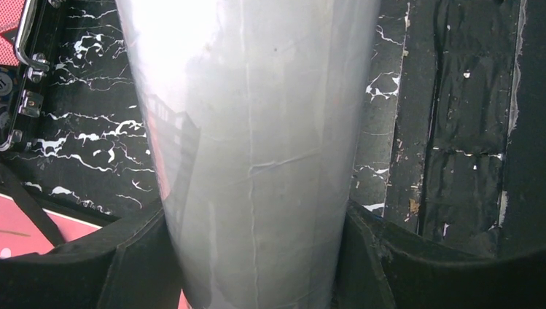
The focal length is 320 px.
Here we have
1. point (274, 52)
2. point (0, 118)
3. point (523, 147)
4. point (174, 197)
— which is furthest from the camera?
point (0, 118)

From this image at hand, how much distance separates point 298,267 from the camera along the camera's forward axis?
9.0 cm

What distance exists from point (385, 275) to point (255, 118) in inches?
1.93

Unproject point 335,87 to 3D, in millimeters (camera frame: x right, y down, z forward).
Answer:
(14, -15, 69)

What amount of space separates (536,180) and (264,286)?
307 mm

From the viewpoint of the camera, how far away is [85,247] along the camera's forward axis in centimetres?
7.4

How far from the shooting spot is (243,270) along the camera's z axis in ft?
0.28

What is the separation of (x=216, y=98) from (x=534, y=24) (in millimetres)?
369

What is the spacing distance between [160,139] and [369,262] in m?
0.06

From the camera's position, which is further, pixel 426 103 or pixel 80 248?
pixel 426 103

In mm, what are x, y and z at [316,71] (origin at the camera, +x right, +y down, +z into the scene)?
(9, -17, 65)

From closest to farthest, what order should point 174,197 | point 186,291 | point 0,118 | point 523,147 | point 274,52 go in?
point 274,52
point 174,197
point 186,291
point 523,147
point 0,118

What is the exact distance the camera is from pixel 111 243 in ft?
0.25

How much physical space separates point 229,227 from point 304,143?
2.9cm

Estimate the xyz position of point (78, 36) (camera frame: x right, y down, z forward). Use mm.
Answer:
(-249, -152, 393)

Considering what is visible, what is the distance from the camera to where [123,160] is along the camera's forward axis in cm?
35.8

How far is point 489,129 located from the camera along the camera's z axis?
301mm

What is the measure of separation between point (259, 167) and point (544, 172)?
1.065 ft

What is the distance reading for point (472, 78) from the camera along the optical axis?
0.31 m

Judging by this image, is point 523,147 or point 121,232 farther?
point 523,147

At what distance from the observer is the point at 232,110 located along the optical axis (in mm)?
65

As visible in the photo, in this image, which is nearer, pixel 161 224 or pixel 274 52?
pixel 274 52

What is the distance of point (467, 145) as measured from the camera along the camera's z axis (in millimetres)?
303
